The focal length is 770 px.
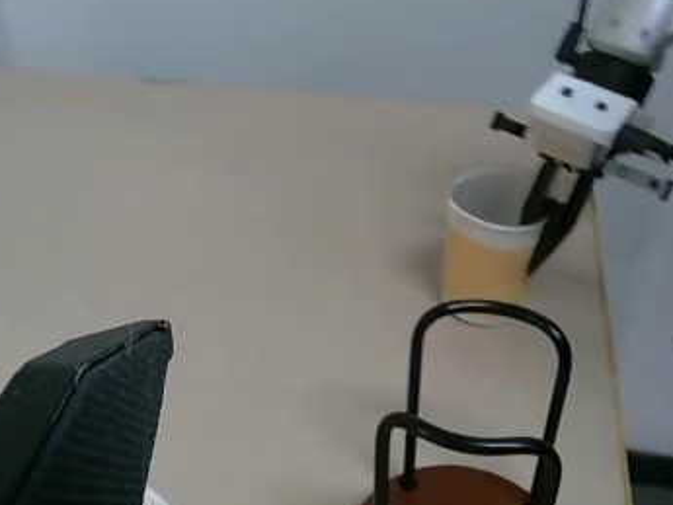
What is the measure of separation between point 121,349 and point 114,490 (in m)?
0.016

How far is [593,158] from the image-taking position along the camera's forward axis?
17.59 inches

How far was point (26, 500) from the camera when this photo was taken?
0.062 m

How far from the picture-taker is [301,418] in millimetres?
437

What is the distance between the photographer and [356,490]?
39.6cm

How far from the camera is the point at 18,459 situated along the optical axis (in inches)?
2.54

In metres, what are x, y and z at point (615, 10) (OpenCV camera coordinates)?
(0.161, -0.140, 0.448)

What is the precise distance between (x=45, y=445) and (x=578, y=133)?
1.350ft

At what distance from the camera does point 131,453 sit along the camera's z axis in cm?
8.7

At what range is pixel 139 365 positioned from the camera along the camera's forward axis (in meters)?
0.091

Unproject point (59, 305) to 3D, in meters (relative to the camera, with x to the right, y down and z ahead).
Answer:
(-0.191, 0.037, 0.531)

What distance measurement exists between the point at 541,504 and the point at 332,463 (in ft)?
0.457

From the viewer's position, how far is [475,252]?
483mm

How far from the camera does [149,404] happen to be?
0.313 feet

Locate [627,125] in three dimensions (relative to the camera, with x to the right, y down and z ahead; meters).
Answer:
(0.166, -0.073, 0.442)
